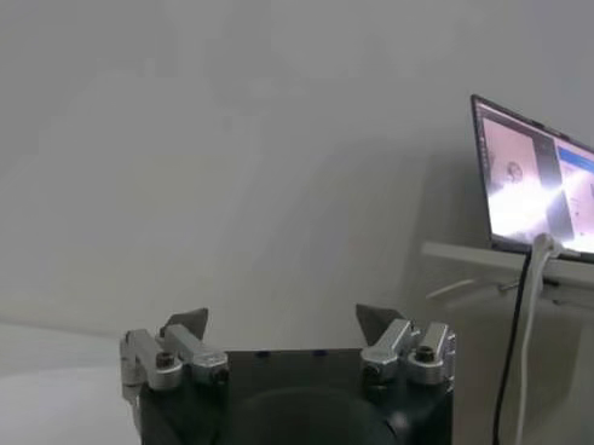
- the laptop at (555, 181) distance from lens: 67.3 cm.
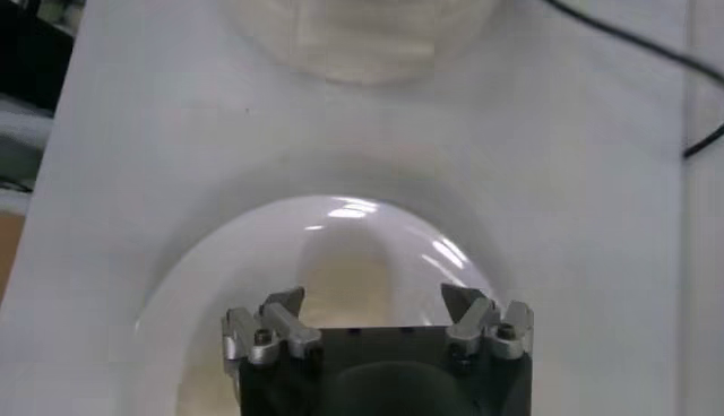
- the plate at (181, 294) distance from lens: 29.4 cm.
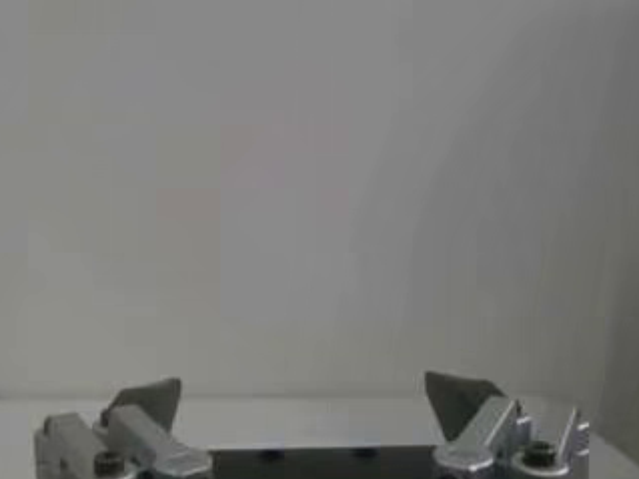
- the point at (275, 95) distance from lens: 58.1 cm.
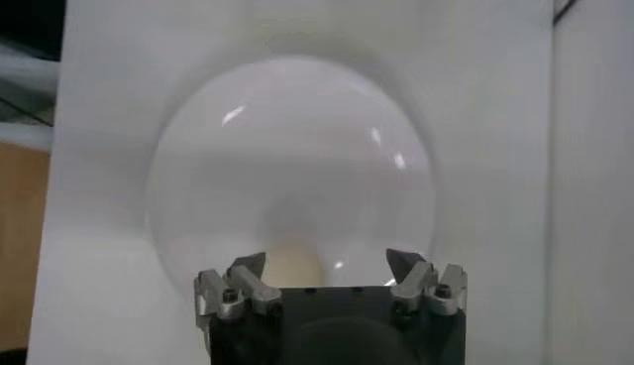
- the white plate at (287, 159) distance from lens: 37.8 cm.
